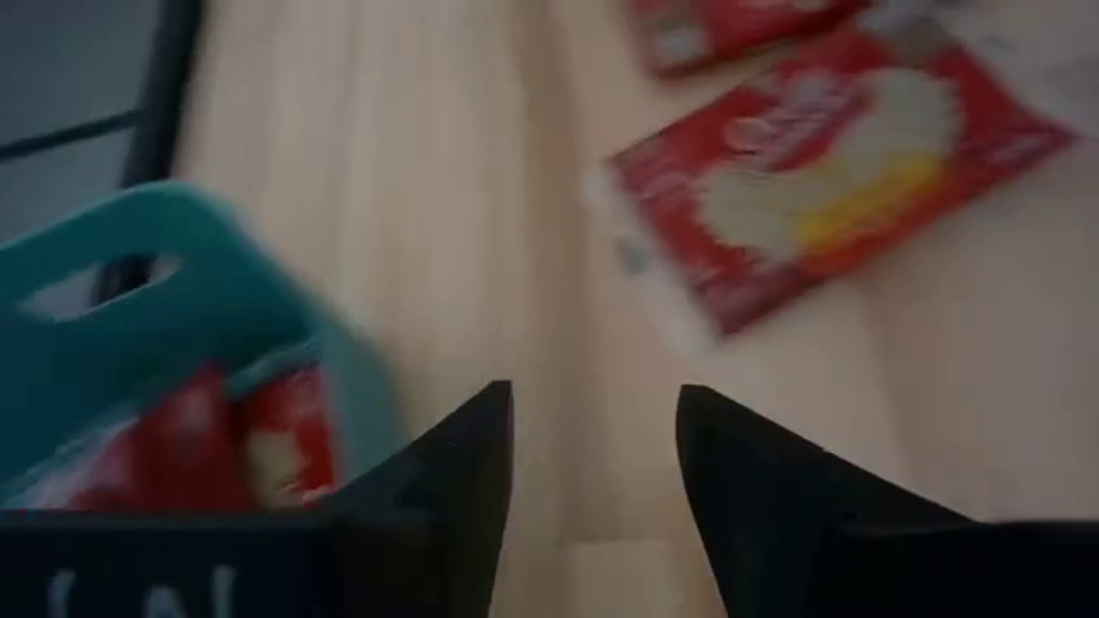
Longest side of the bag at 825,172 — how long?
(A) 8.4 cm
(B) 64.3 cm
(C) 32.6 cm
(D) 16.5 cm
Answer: (D) 16.5 cm
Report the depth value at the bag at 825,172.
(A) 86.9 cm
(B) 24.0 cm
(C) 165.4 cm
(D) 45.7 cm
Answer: (B) 24.0 cm
